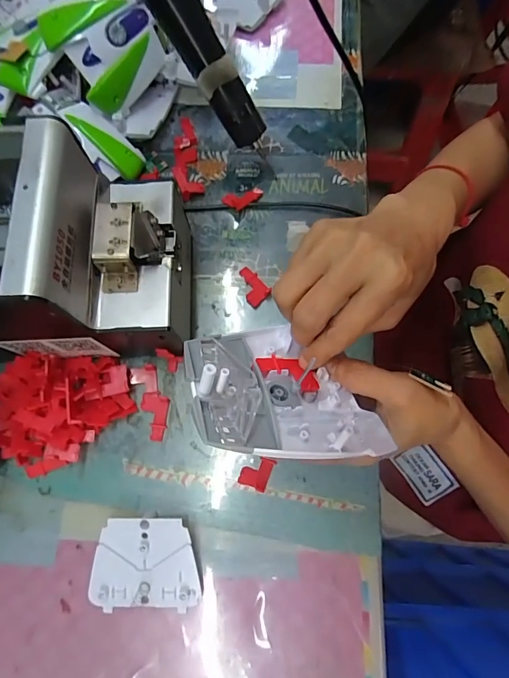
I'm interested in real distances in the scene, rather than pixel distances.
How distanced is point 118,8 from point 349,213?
0.28m

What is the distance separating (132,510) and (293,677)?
0.17 metres

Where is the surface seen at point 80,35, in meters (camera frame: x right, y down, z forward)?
(-0.154, -0.269, 0.341)

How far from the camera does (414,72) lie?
83.3cm

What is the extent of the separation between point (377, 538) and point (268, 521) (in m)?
0.08

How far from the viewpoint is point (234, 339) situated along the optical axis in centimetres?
23.9

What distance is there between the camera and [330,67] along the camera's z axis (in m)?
0.43

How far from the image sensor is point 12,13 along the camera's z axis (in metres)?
0.43

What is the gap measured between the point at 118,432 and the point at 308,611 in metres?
0.20

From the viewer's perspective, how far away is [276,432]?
0.670ft

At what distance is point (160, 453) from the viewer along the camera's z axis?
327mm

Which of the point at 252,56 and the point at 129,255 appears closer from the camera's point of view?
the point at 129,255

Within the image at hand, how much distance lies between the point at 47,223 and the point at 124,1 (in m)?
0.26

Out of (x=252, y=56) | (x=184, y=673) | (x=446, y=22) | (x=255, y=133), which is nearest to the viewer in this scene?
(x=184, y=673)

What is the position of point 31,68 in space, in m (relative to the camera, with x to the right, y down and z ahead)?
(-0.206, -0.251, 0.356)

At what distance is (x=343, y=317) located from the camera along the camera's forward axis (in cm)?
20.4

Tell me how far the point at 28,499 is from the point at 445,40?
104.1 cm

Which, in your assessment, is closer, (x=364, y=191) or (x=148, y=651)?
(x=148, y=651)

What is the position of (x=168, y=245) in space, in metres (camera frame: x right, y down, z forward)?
(-0.067, -0.073, 0.302)

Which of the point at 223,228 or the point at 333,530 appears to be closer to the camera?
the point at 333,530

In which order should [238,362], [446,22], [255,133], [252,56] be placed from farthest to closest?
[446,22] > [252,56] > [255,133] > [238,362]

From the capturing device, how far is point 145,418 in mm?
333

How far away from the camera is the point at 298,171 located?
0.40 meters
